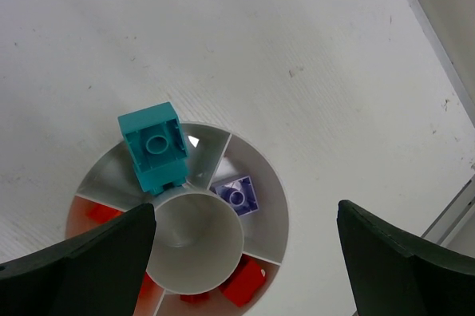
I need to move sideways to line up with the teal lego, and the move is 5.5 cm to the left.
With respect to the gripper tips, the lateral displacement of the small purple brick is 1.1 cm to the left.
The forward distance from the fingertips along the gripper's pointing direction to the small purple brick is 7.2 cm.
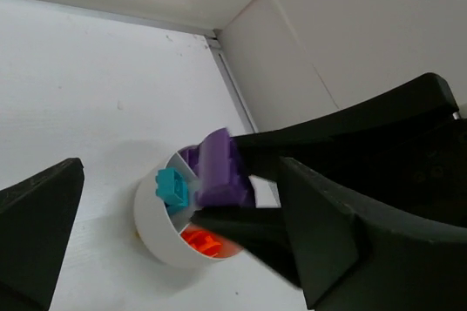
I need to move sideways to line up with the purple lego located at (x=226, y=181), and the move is 2.3 cm to the right.
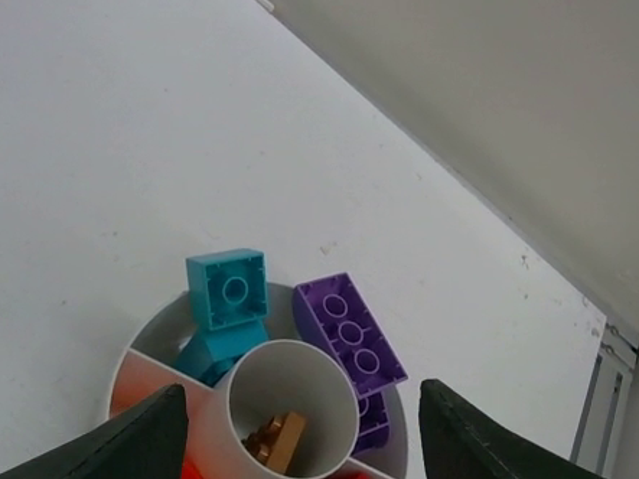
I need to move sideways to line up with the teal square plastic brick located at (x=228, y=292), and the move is 3.9 cm to the left.
